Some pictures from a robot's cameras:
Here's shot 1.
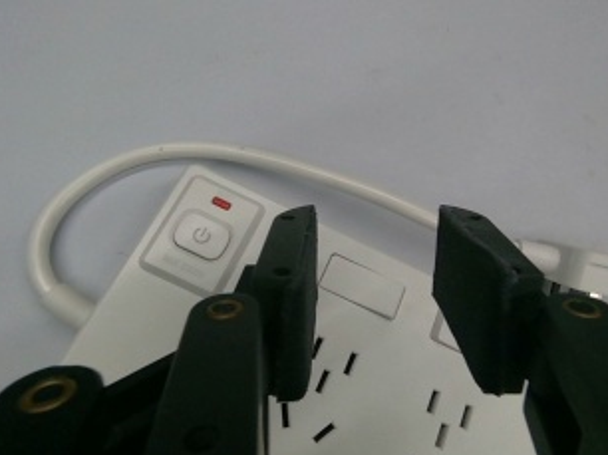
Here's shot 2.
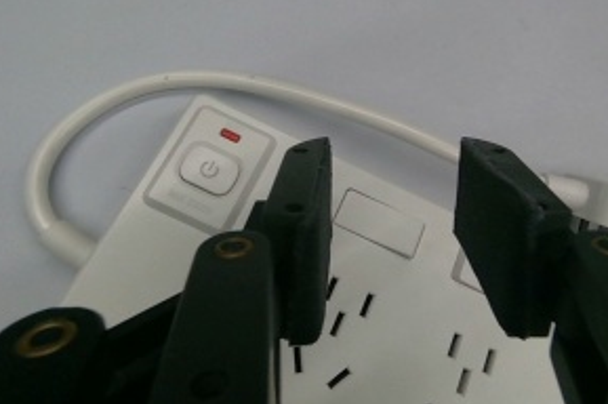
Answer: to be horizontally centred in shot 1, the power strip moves left.
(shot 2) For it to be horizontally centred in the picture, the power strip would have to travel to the left.
